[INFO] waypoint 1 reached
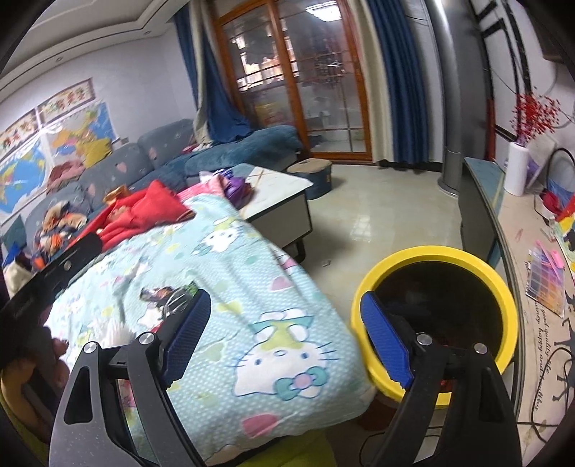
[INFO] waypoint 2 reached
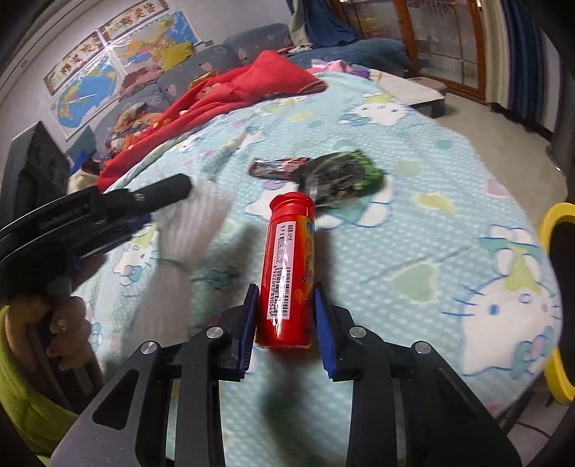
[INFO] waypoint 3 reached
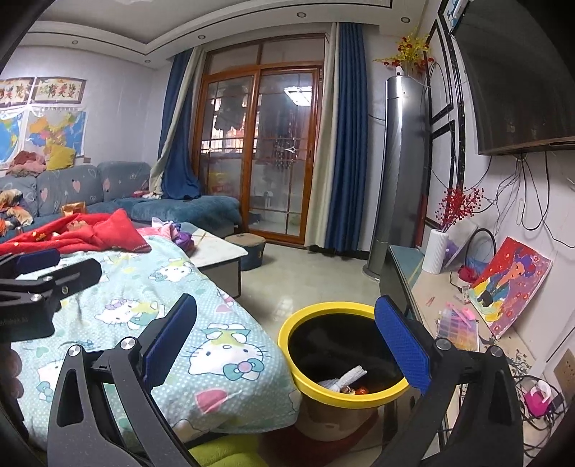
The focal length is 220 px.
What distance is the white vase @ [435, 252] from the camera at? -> 83.3 cm
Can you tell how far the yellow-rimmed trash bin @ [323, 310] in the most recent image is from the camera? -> 45.8 cm
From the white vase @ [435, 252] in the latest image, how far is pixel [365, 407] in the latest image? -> 85.0 cm
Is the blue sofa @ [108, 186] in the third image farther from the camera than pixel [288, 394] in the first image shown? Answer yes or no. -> yes
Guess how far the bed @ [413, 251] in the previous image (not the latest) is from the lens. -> 12.6 cm
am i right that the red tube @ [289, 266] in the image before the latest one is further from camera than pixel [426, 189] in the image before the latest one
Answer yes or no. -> no
